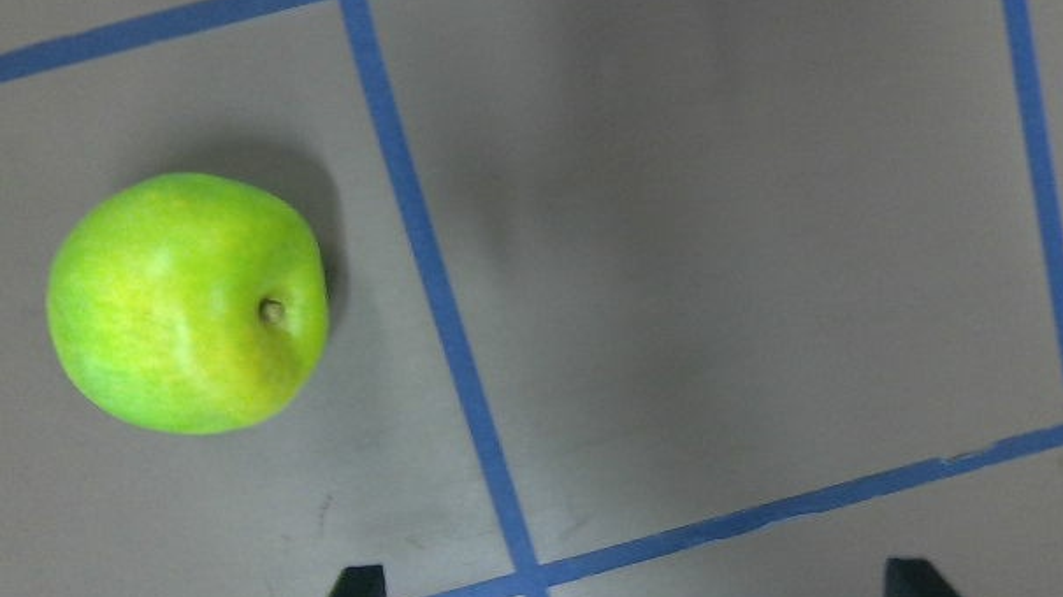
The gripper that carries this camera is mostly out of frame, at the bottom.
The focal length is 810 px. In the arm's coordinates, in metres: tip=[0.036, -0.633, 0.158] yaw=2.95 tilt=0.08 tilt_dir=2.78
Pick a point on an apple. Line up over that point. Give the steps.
Apple: pixel (183, 301)
Going straight down, the gripper lands at: (571, 385)
Error right in the picture ≈ -0.117 m
Error up in the picture ≈ 0.046 m
Picture right, in the arm's axes = (cos(yaw), sin(yaw)) = (cos(2.95), sin(2.95)) = (-0.982, 0.190)
Picture up, in the arm's axes = (-sin(yaw), cos(yaw)) = (-0.190, -0.982)
Move = error right × picture right + error up × picture up = -0.117 × (-0.982, 0.190) + 0.046 × (-0.190, -0.982) = (0.106, -0.067) m
Target = tip + move = (0.036, -0.633) + (0.106, -0.067) = (0.142, -0.700) m
Distance to move = √(0.106² + (-0.067)²) = 0.125 m
Lined up before moving (within 0.02 m)? 0.125 ≥ 0.02, so no
